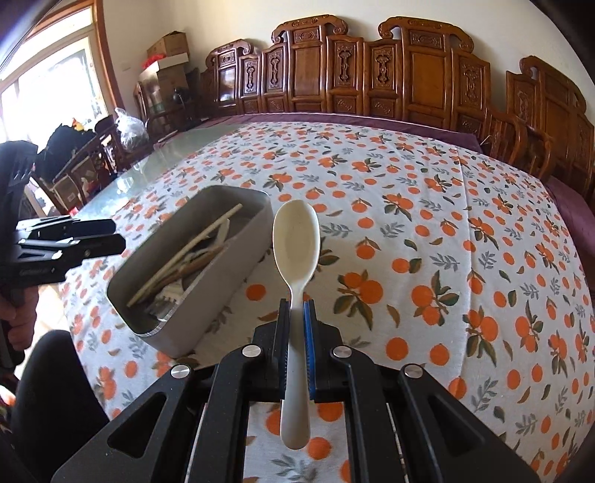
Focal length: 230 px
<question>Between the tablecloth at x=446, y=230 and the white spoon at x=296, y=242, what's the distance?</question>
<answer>Approx. 22.8 centimetres.</answer>
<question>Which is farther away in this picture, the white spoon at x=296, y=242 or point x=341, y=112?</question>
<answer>Point x=341, y=112.</answer>
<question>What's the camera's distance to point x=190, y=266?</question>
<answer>Approx. 25.4 centimetres.</answer>
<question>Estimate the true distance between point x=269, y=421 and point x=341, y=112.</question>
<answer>Approx. 139.8 centimetres.</answer>
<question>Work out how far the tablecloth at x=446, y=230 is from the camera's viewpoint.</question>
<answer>Approx. 25.9 centimetres.</answer>
